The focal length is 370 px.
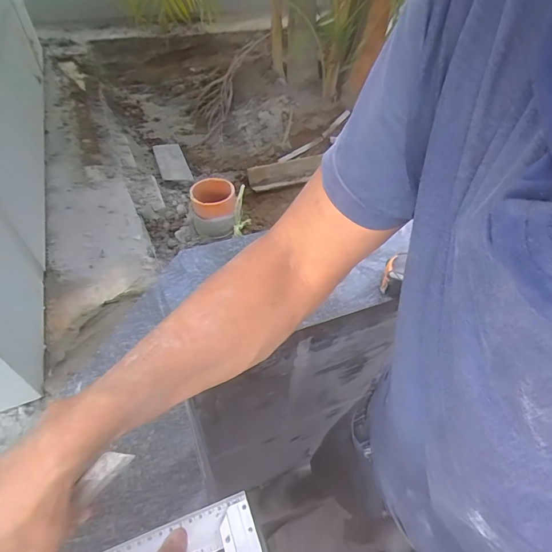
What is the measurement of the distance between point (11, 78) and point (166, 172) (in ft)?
1.698

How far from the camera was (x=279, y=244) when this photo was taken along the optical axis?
0.299 meters

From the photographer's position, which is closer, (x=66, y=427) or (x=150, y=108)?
(x=66, y=427)

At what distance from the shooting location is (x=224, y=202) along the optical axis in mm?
679

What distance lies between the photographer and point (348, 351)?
673 millimetres

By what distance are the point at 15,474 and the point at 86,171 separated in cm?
72.0

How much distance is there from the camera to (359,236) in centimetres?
26.8

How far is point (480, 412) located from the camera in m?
0.154

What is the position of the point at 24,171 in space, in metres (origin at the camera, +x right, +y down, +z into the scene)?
(-0.813, -0.339, 1.189)

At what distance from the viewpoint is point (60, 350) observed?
50.2 centimetres

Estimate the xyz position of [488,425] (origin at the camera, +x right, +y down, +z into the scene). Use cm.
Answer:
(8.8, 6.2, 15.2)

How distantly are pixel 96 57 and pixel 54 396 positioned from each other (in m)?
1.382

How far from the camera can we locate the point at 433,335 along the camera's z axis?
201 millimetres

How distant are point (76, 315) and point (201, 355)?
14.52 inches

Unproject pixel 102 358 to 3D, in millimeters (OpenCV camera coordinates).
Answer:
(-230, 109, 489)

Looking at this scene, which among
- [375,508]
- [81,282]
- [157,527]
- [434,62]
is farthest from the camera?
[81,282]

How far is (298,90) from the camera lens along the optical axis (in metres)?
1.041

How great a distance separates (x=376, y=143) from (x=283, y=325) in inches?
6.42

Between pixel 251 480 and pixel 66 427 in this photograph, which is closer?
pixel 66 427

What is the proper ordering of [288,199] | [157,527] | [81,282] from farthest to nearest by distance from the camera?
[288,199], [81,282], [157,527]

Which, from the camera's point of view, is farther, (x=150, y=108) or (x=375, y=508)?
(x=150, y=108)

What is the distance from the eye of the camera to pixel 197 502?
1.265 feet

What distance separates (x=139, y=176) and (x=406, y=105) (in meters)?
0.756
